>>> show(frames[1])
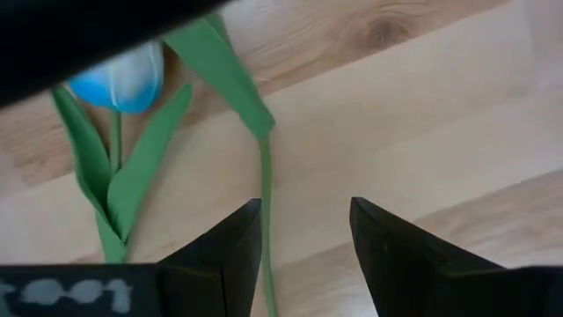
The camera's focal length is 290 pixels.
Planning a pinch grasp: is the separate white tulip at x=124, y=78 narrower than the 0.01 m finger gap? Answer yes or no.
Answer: no
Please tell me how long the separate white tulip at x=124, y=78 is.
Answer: 0.030 m
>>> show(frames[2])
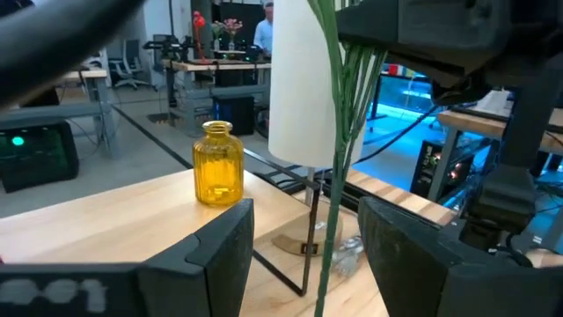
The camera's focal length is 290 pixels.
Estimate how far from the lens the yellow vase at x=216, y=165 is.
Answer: 0.331 m
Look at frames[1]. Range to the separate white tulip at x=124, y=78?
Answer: 0.104 m
